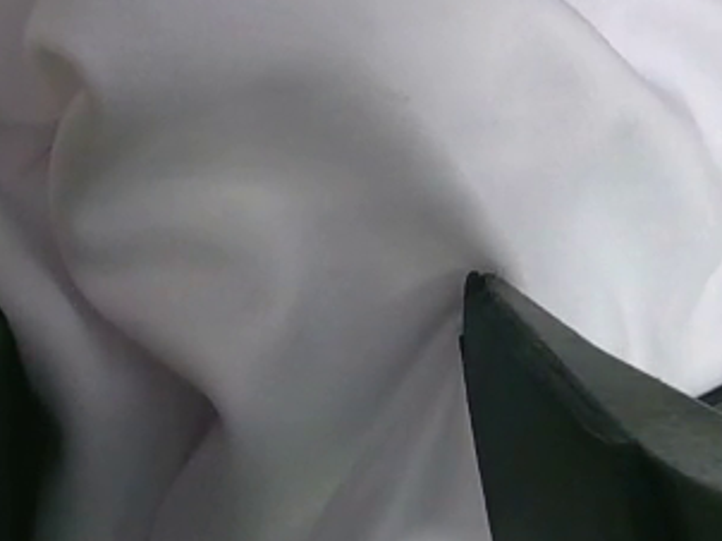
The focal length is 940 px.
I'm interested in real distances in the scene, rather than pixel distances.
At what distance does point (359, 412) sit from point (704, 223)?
0.277ft

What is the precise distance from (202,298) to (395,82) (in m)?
0.042

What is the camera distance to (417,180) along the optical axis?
14.0 cm

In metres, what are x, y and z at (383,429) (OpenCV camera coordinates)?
(0.003, 0.024, 0.148)

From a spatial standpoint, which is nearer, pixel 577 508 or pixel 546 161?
pixel 577 508

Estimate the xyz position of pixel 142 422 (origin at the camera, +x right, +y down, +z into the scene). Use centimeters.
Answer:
(-3.1, 2.2, 13.5)

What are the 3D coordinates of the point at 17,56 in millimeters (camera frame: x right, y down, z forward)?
(-47, -29, 122)

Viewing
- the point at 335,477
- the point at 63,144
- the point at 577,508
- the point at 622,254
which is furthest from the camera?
the point at 622,254

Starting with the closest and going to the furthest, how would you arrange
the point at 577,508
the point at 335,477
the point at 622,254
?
1. the point at 577,508
2. the point at 335,477
3. the point at 622,254

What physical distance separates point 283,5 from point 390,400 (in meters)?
0.062

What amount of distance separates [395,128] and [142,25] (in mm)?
40

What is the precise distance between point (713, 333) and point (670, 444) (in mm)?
120

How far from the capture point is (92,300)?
128 millimetres

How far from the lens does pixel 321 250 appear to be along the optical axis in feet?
0.450

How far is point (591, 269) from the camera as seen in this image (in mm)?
168

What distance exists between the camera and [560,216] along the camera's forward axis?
160 millimetres

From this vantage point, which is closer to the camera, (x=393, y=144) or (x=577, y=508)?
(x=577, y=508)

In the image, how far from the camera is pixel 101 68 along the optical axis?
0.119 meters

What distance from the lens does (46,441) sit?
13.3 cm

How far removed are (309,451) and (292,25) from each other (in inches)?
2.44

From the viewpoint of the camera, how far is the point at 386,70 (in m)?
0.136

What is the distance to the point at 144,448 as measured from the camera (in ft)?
0.446
